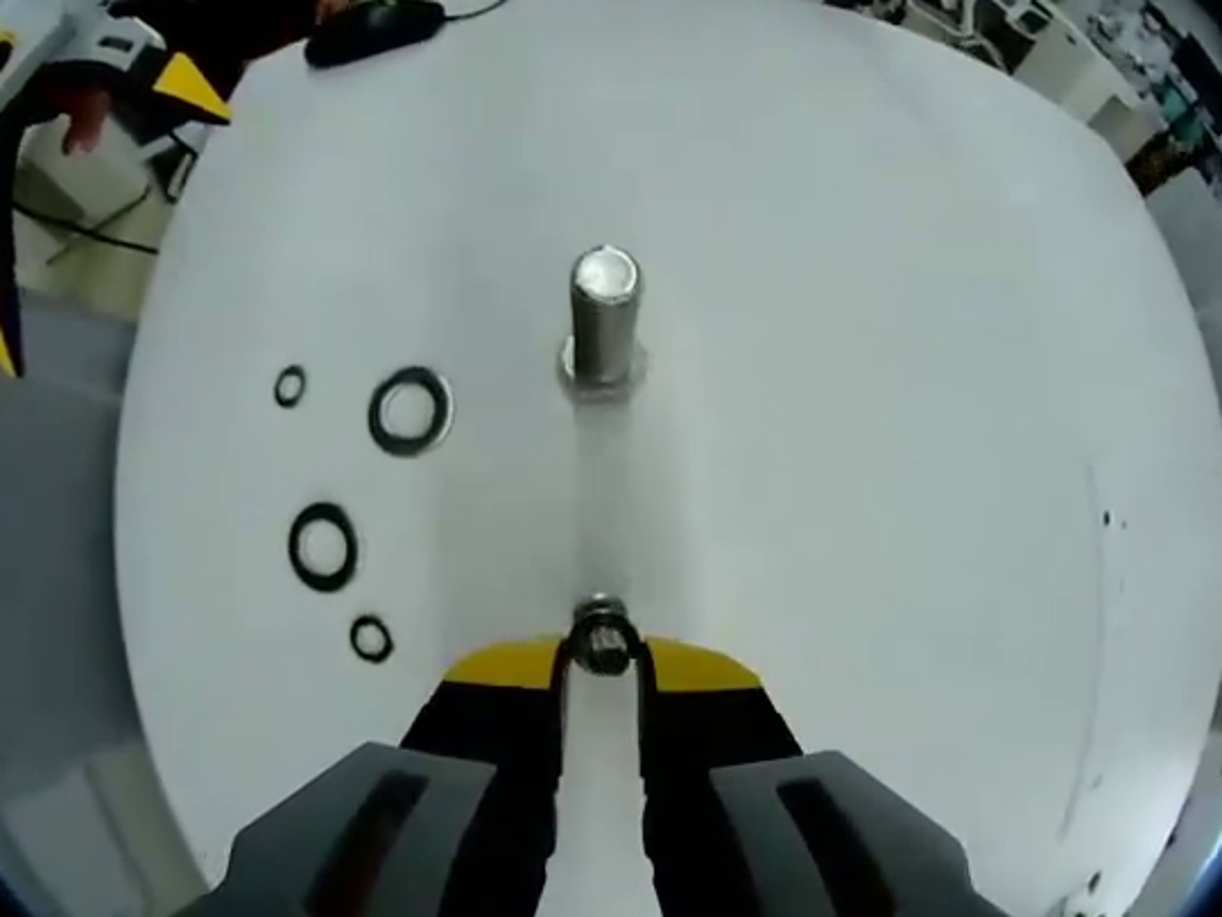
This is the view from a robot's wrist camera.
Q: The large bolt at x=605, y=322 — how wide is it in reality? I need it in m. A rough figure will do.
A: 0.02 meters
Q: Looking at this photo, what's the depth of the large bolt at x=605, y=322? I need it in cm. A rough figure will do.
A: That's 12 centimeters.
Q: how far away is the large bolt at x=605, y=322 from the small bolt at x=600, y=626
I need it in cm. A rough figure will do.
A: The distance is about 8 centimeters.
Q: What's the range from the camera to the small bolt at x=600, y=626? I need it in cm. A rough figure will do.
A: Roughly 13 centimeters from the viewpoint.
